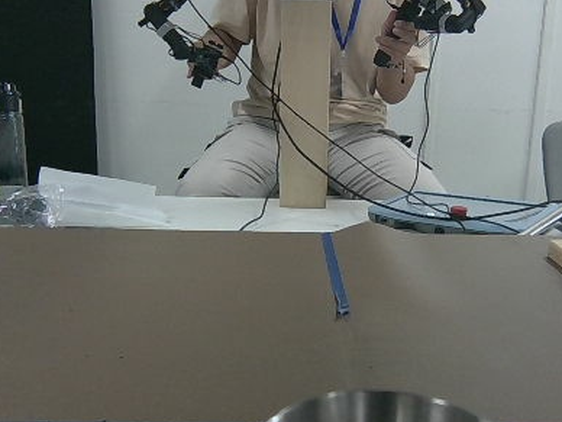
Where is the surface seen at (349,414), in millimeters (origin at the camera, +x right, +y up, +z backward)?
(16, -47, -153)

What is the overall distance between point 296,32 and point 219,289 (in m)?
0.830

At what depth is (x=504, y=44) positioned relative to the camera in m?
2.570

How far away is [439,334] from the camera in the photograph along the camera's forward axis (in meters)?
0.456

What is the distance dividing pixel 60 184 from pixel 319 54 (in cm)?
52.6

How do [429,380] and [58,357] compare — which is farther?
[58,357]

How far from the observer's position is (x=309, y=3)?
126.2 cm

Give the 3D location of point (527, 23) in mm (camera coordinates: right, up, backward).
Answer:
(944, 714, -2555)

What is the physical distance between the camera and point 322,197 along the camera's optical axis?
52.37 inches

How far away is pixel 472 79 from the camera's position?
2.597m

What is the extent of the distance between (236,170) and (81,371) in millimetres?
1131

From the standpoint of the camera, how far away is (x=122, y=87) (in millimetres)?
2568

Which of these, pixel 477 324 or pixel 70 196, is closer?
pixel 477 324

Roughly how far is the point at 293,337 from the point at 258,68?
4.596ft

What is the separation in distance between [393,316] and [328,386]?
122 millimetres

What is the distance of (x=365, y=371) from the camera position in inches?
15.81

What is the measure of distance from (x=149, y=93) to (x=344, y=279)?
6.999 ft

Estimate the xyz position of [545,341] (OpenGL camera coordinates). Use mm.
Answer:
(179, -88, -446)

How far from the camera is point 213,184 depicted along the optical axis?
1478 millimetres

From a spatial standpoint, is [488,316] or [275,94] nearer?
[488,316]

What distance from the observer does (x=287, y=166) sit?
131.2 centimetres

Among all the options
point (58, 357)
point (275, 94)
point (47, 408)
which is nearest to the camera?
point (47, 408)

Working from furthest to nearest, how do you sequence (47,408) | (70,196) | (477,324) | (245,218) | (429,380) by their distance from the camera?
1. (245,218)
2. (70,196)
3. (477,324)
4. (429,380)
5. (47,408)
